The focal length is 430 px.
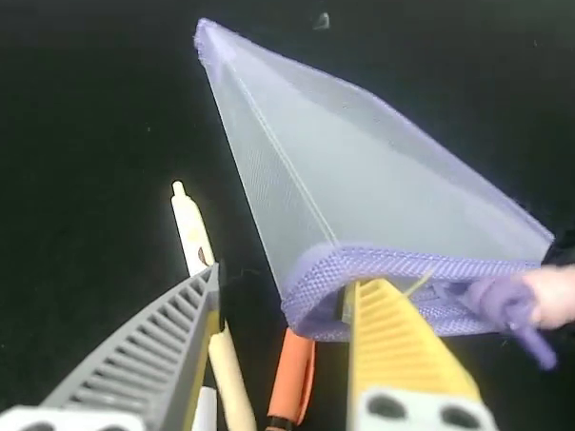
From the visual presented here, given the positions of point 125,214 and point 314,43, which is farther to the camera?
point 314,43

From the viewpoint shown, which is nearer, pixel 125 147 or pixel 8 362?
pixel 8 362

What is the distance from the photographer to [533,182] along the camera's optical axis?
29.0cm

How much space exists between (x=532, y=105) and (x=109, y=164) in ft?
1.022

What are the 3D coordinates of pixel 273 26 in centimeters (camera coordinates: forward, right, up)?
(36.5, -1.2, 16.1)

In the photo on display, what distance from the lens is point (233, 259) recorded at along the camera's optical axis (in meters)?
0.231

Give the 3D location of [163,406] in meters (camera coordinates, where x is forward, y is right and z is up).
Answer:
(0.077, -0.022, -0.034)

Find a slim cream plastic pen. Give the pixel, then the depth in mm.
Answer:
[191,225], 234 mm

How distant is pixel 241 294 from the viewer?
0.220 meters

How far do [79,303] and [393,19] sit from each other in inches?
13.75

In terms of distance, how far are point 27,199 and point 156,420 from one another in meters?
0.206

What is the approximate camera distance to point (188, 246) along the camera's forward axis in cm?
22.6

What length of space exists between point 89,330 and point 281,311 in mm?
91

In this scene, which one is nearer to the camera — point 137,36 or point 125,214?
point 125,214

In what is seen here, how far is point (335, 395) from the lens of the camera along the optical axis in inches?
7.68

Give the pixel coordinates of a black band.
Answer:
(279, 428)

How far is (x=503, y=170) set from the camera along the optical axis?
0.293 metres

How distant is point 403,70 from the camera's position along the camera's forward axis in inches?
13.70

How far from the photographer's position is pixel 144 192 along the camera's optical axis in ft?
0.810
